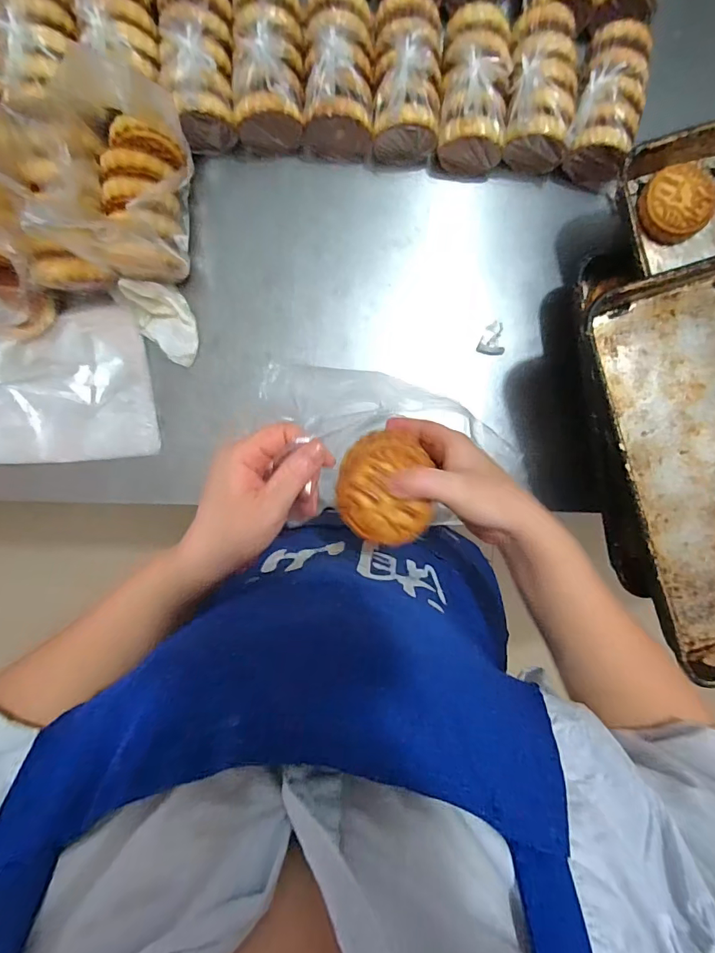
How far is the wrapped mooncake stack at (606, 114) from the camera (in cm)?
56.9
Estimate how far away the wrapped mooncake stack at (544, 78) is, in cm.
56.1
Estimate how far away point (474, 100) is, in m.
0.510
